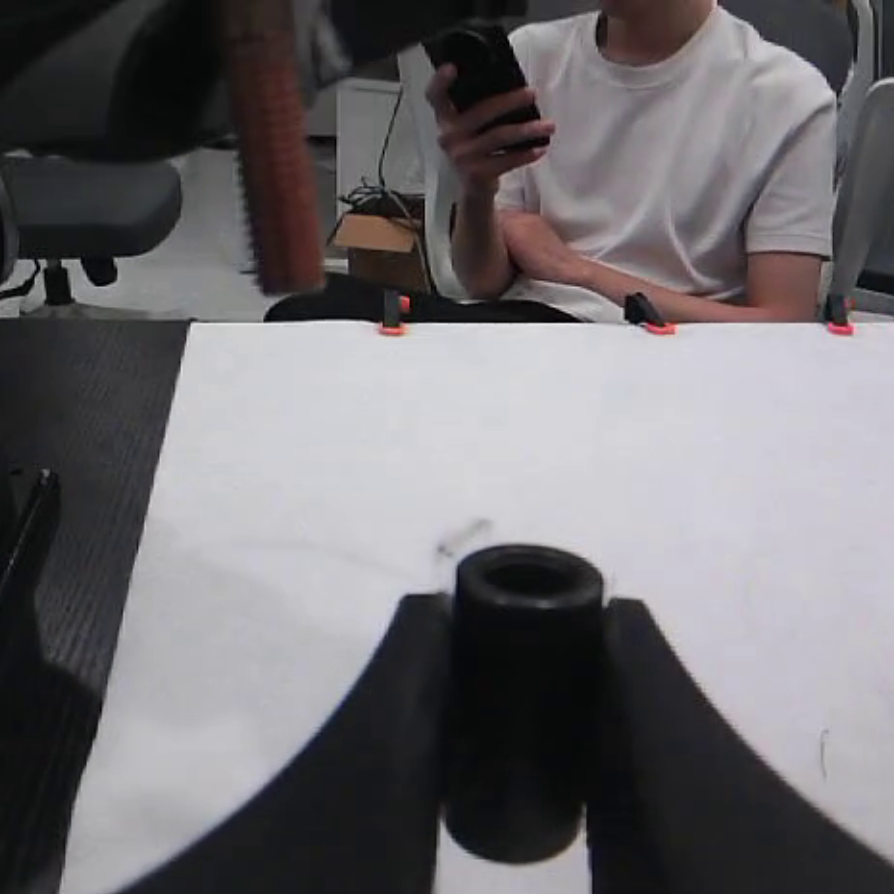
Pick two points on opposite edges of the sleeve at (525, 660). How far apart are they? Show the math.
Physical size ≈ 3.7 cm
Endpoints: (510, 864), (535, 544)
Size in the image = √((535 − 510)² + (864 − 544)²) = 321 px
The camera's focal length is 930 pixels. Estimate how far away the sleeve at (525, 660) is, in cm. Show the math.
Depth = focal length × physical size / size in the image = 930 × 3.7 / 321 = 10.7 cm
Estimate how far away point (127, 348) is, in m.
0.56
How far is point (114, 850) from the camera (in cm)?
26.3
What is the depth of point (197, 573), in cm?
37.5
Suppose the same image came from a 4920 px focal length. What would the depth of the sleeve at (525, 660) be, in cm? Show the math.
Depth = focal length × physical size / size in the image = 4920 × 3.7 / 321 = 56.7 cm
